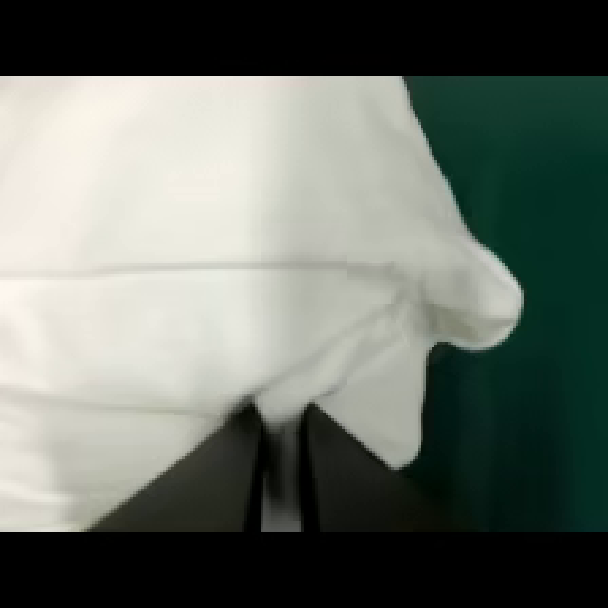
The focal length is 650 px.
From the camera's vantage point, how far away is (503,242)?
0.22 metres

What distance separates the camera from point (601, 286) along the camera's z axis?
214 millimetres
